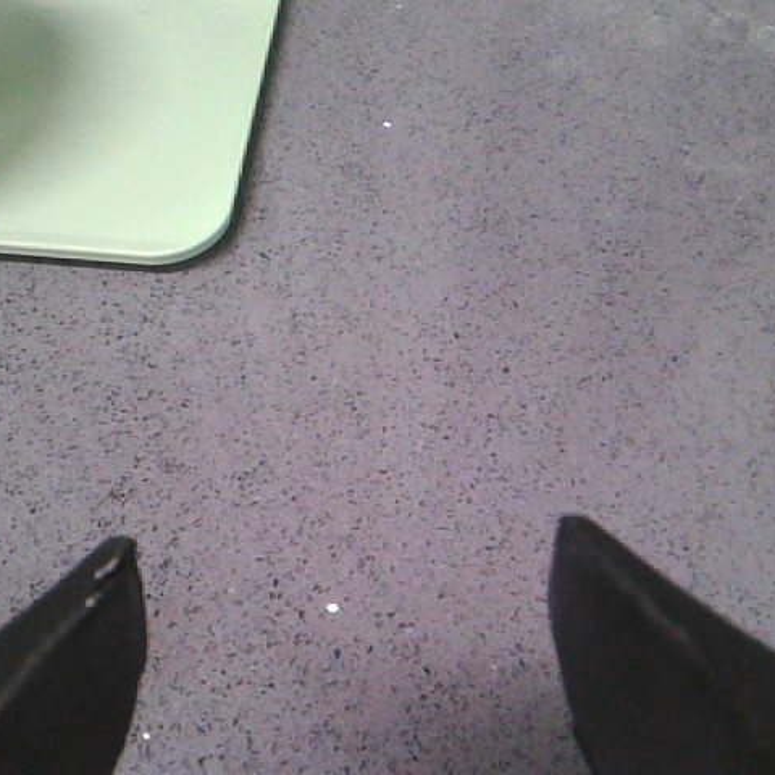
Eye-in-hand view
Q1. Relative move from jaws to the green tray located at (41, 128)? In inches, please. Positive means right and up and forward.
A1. [-6.4, 1.6, 13.5]

